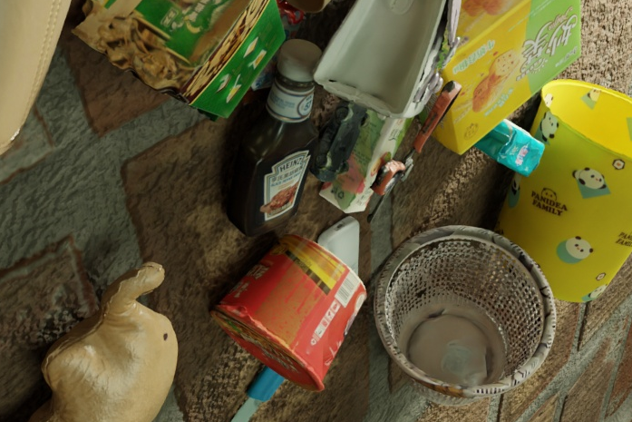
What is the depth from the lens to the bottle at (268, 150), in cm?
74.4
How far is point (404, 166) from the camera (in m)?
0.877
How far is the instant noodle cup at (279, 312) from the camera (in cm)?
84.4
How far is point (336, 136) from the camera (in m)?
0.827
